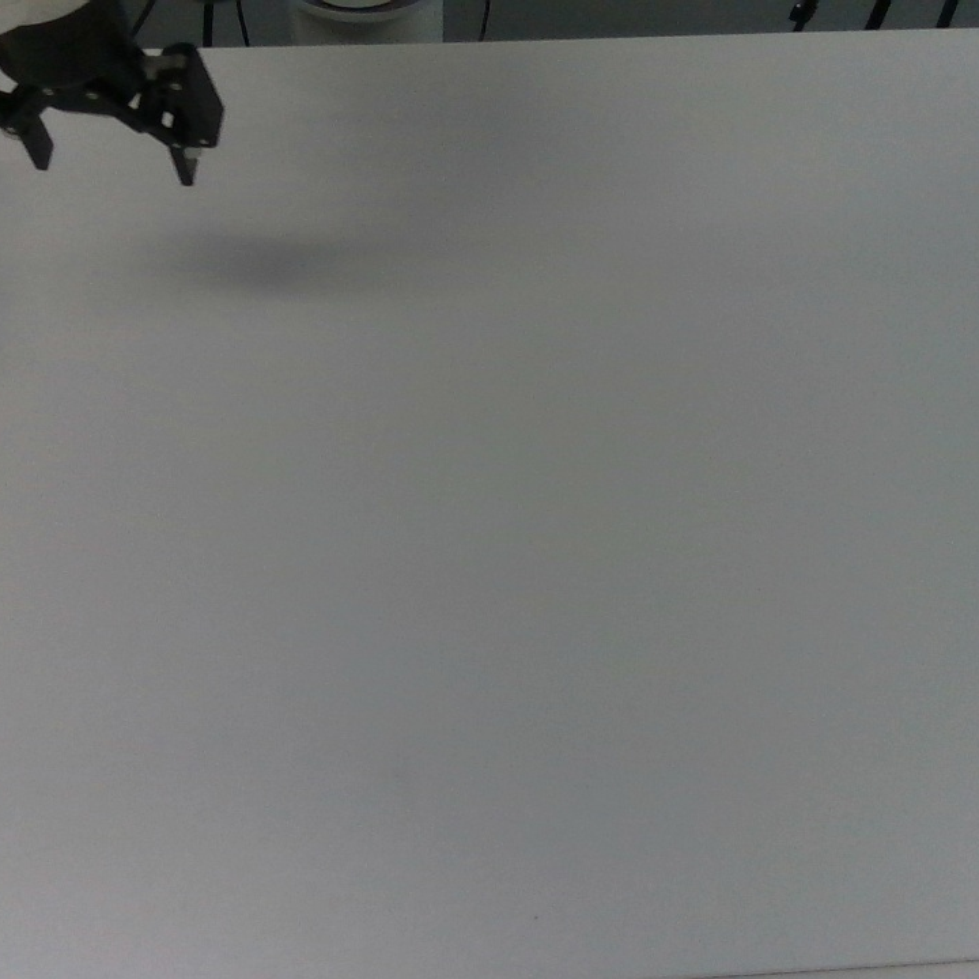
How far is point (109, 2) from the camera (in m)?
0.636
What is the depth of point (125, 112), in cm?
69.8
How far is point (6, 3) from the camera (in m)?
0.582
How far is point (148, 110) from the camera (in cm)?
70.8
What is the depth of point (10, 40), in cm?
62.2
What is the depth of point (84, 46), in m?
0.636
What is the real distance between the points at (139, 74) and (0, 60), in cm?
7.4
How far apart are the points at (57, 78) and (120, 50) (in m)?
0.038
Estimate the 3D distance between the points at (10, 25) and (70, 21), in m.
0.030
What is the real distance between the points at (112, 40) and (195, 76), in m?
0.055
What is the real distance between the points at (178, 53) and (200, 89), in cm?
2.6
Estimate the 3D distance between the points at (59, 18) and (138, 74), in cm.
6.8
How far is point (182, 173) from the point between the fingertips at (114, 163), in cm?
5.1
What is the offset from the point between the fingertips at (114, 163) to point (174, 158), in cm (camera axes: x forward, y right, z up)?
-3.2, 4.6, -0.5
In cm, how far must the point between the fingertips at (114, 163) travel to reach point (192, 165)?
5.7
